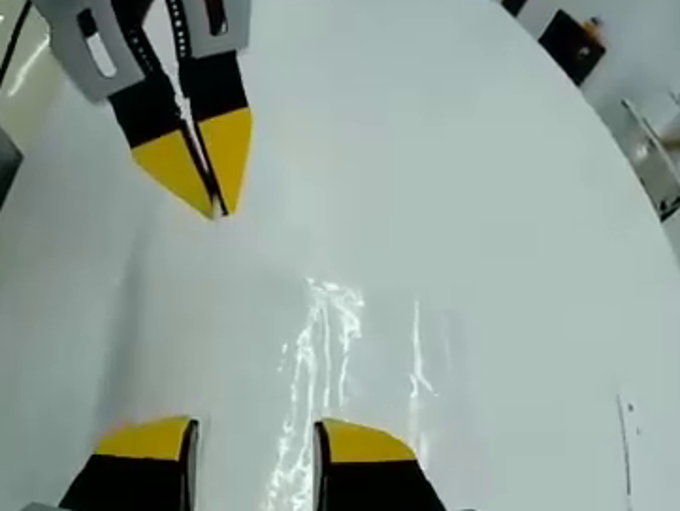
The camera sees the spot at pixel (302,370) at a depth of 226 mm.
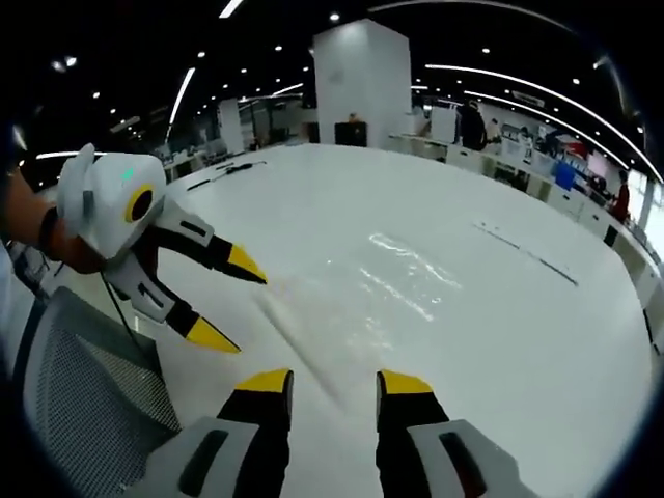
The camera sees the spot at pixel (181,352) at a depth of 200 mm.
